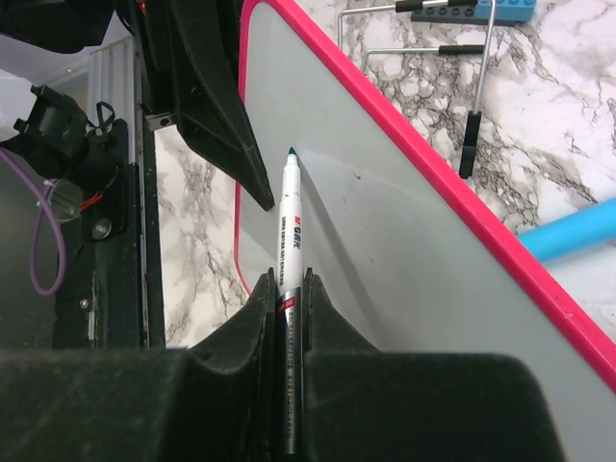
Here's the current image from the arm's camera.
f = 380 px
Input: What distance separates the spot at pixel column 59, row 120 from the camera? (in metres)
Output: 0.437
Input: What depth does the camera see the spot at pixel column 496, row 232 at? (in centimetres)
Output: 10.8
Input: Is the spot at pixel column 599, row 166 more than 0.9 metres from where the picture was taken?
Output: No.
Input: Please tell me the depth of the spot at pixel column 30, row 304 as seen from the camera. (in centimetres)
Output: 50.6
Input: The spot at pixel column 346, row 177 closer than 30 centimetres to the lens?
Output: Yes.
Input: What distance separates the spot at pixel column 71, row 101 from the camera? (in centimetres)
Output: 45.7
